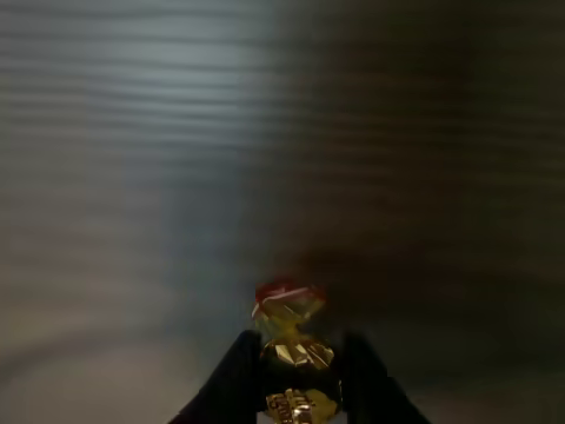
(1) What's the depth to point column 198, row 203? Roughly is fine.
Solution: Roughly 10 cm from the viewpoint.
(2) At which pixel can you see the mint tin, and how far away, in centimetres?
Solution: This photo doesn't show any mint tin.
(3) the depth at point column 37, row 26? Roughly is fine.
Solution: Looks like 9 cm.
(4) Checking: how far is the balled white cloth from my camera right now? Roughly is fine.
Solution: I can't spot any balled white cloth.
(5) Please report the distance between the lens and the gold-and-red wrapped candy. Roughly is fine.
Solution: Estimated at 9 cm.
